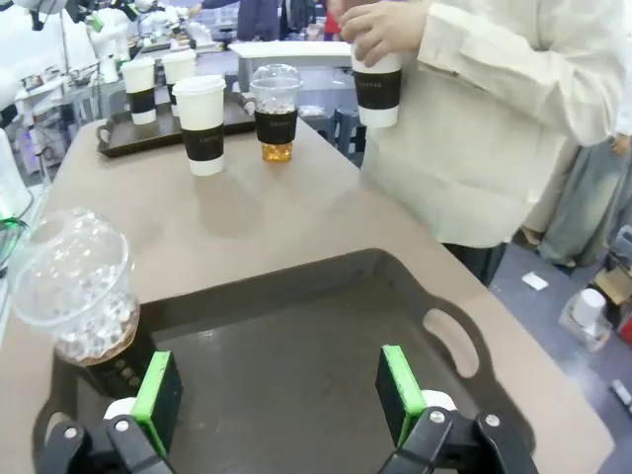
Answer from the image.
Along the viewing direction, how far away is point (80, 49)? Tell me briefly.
Depth: 198.3 cm.
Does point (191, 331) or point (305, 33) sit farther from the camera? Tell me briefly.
Point (305, 33), by depth.
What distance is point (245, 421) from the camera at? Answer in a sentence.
The camera is 27.4 cm from point (245, 421).
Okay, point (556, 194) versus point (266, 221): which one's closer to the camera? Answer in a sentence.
Pretty sure it's point (266, 221).
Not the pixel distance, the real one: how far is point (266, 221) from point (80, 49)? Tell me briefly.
About 267.9 cm apart.
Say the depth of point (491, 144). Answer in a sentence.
It's roughly 44.3 cm from the lens.
